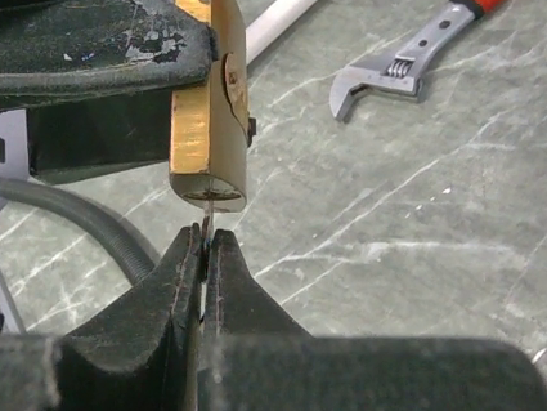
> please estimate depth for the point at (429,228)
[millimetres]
369 mm.
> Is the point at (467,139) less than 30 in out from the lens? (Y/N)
Y
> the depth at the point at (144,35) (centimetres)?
11.5 cm from the camera.
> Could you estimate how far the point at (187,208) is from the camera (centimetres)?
It's 48.0 cm away.
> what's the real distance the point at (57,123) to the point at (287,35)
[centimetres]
Roughly 36.0 cm.
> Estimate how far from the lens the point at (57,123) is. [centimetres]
The depth is 18.8 cm.
